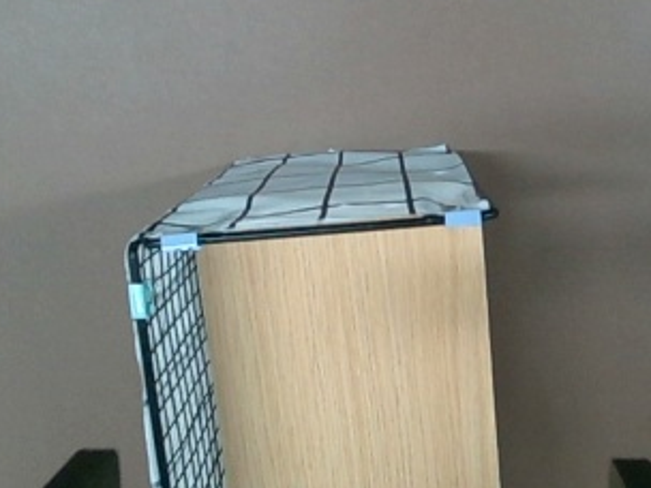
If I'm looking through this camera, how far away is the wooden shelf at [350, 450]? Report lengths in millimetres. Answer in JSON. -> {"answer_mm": 418}
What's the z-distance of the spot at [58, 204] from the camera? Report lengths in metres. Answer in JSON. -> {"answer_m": 0.578}
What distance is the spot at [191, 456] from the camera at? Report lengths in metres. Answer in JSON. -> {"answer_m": 0.390}
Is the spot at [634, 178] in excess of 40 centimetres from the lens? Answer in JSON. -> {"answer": true}
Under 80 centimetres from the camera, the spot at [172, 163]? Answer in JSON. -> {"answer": true}
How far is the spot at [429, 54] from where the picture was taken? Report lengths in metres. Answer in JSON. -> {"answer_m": 0.539}
